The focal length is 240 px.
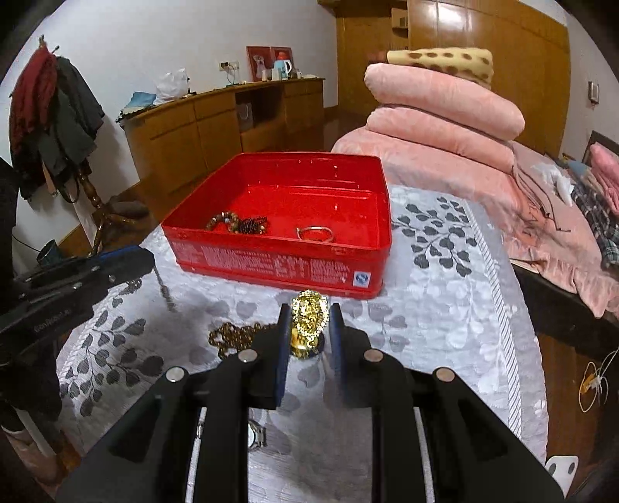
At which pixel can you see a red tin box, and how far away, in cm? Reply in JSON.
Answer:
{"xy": [271, 267], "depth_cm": 22.7}

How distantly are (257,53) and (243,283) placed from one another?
2.720 m

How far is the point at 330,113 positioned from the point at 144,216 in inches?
123.37

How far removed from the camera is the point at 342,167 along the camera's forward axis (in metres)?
0.372

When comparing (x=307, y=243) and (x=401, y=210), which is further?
(x=401, y=210)

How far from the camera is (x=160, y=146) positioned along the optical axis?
46.48 inches

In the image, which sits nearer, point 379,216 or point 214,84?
point 379,216

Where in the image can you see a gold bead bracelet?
(232,337)

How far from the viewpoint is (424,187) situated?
668 mm

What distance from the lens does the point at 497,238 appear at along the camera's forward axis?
0.963 ft

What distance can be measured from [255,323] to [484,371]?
0.227m

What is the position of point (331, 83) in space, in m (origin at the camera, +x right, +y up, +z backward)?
(0.335, 2.716, -3.081)

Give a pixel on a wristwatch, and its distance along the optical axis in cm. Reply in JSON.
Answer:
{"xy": [255, 435], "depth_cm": 13.3}

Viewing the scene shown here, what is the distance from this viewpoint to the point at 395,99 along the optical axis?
0.730 meters

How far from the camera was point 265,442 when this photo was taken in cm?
13.5

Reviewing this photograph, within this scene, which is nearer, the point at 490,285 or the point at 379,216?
the point at 490,285

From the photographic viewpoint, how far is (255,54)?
1.807 metres

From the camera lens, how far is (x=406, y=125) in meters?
0.751

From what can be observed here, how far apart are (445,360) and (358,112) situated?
4.024 meters

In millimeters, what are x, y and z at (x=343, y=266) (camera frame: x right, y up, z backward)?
(29, -11, -207)

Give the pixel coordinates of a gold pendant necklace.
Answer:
[308,321]
